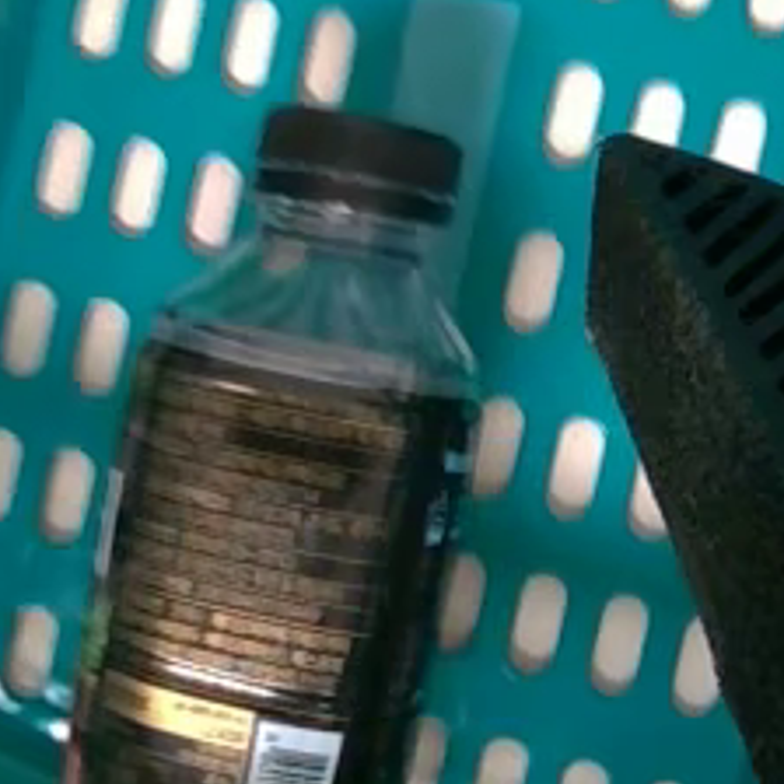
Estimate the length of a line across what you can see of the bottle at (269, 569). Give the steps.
Physical span ≈ 6.1 cm
Edge pixels: (103, 536), (436, 603)
Apparent span = sqrt((436 - 103)^2 + (603 - 536)^2) = 340 px
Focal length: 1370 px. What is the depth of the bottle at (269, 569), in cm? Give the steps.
Distance from the camera = focal length * physical span / apparent span = 1370 * 6.1 / 340 = 24.6 cm
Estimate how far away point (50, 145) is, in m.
0.31
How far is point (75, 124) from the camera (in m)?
0.31
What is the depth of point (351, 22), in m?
0.30
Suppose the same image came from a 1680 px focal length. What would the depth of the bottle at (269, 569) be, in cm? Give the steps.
Distance from the camera = focal length * physical span / apparent span = 1680 * 6.1 / 340 = 30.1 cm
